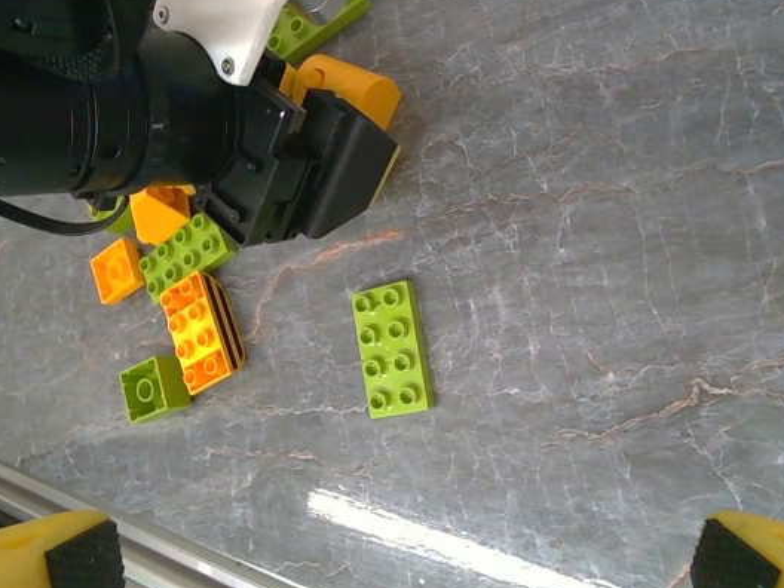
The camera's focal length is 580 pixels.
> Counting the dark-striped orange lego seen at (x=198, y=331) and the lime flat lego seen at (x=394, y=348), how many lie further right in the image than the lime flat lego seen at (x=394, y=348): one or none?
None
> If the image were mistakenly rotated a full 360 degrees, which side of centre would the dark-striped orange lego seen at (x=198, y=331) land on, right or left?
Left
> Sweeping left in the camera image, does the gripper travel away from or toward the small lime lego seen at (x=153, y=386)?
Toward
